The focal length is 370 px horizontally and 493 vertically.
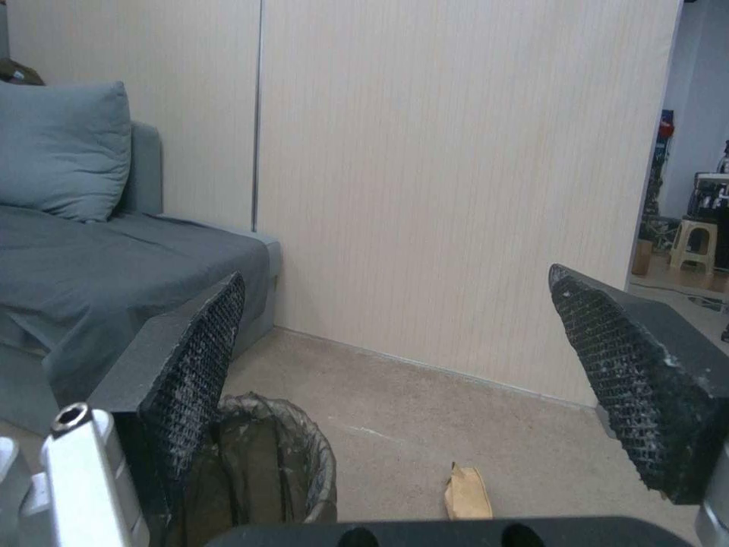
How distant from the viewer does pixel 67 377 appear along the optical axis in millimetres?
675

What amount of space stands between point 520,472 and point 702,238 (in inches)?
186.97

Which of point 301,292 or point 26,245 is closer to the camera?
point 26,245

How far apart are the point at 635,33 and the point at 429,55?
1.810 feet

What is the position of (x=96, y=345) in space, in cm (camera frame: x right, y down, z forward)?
(-51.7, 9.9, 70.4)

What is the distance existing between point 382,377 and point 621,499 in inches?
26.44

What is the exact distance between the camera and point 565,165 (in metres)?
1.093

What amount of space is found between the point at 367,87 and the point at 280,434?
951 mm

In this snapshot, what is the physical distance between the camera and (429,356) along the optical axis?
1.332 m

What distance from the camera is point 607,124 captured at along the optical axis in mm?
1045

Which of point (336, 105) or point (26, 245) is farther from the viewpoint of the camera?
point (336, 105)

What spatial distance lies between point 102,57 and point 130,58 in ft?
0.457

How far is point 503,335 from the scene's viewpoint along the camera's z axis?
1.235 metres

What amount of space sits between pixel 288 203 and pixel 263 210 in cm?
10.9

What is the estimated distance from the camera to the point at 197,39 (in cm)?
135.6

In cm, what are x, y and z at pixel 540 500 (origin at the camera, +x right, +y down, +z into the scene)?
(39.3, 38.0, 83.6)

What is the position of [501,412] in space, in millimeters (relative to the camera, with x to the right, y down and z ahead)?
(413, 314, 1133)

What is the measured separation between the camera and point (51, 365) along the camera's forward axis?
66.0 cm

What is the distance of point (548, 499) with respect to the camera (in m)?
0.843

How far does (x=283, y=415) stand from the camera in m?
0.523
